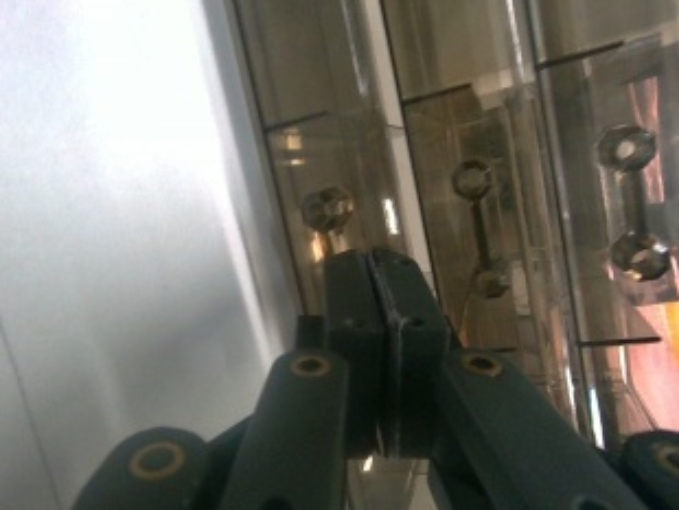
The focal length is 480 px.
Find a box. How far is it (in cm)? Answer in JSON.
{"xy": [518, 165], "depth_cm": 11.7}
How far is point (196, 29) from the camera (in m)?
0.11
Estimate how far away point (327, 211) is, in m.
0.10
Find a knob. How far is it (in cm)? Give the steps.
Pixel: (327, 206)
Opposite edges: (304, 216), (352, 203)
Span in pixels = √((352 - 304)² + (216 - 203)²) = 50 px
Real span ≈ 1.1 cm
Depth = focal length × real span / span in pixels = 480 × 1.1 / 50 = 10.6 cm
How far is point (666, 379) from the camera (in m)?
0.10
